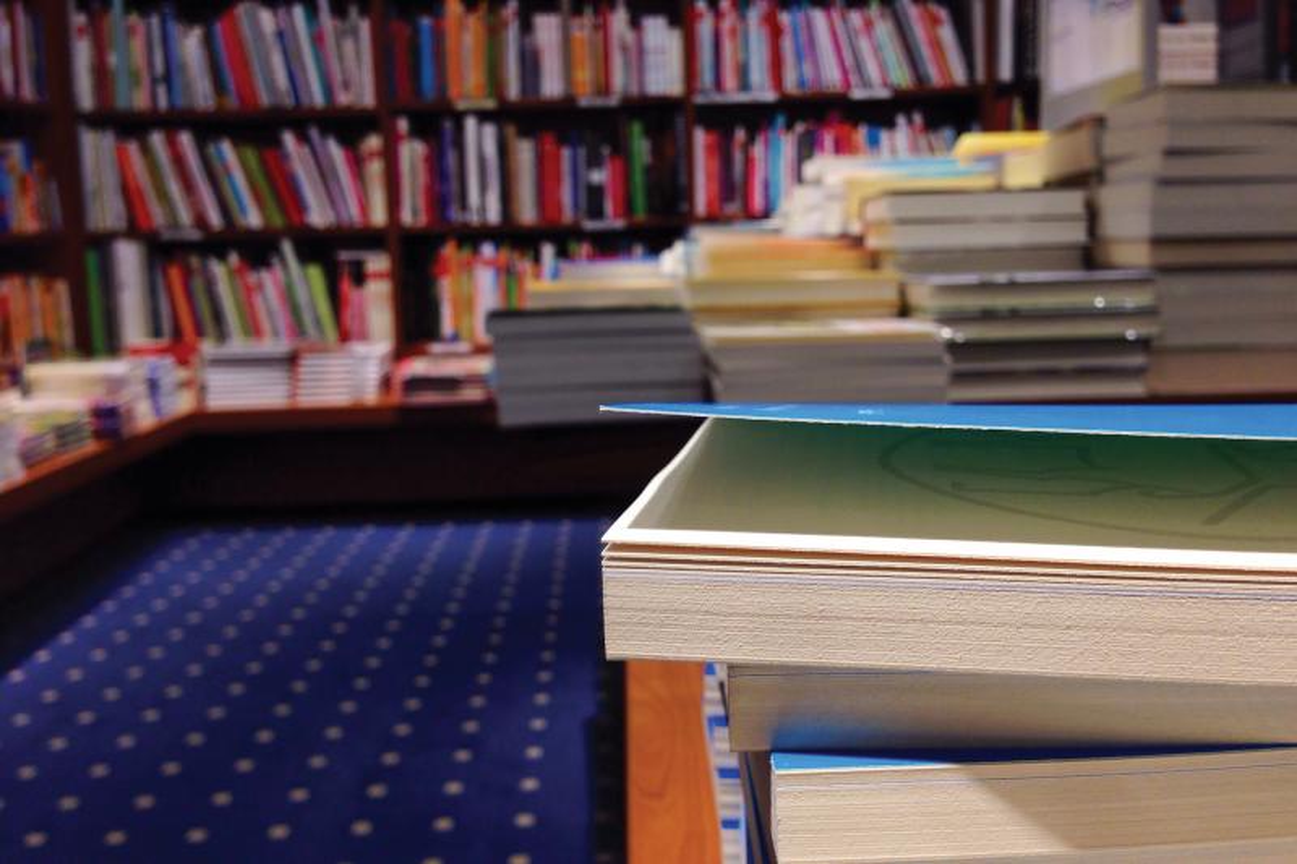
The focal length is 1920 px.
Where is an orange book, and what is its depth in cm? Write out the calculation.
Pixel: (133, 188)
Endpoints: (119, 141), (146, 230)
Apparent size = sqrt((146 - 119)**2 + (230 - 141)**2) = 93 px
Actual size ~ 21.0 cm
Distance from the camera = focal length * actual size / apparent size = 1920 * 21.0 / 93 = 433.5 cm
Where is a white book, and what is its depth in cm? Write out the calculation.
Pixel: (472, 167)
Endpoints: (470, 114), (474, 222)
Apparent size = sqrt((474 - 470)**2 + (222 - 114)**2) = 108 px
Actual size ~ 24.6 cm
Distance from the camera = focal length * actual size / apparent size = 1920 * 24.6 / 108 = 437.3 cm
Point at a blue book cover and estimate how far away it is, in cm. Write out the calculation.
Pixel: (427, 59)
Endpoints: (425, 15), (427, 98)
Apparent size = sqrt((427 - 425)**2 + (98 - 15)**2) = 83 px
Actual size ~ 18.6 cm
Distance from the camera = focal length * actual size / apparent size = 1920 * 18.6 / 83 = 430.3 cm
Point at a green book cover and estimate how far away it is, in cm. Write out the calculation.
Pixel: (96, 303)
Endpoints: (93, 250), (101, 355)
Apparent size = sqrt((101 - 93)**2 + (355 - 250)**2) = 105 px
Actual size ~ 23.9 cm
Distance from the camera = focal length * actual size / apparent size = 1920 * 23.9 / 105 = 437.0 cm
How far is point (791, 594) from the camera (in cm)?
174.2
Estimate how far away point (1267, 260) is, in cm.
239.2
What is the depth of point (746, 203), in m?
4.398
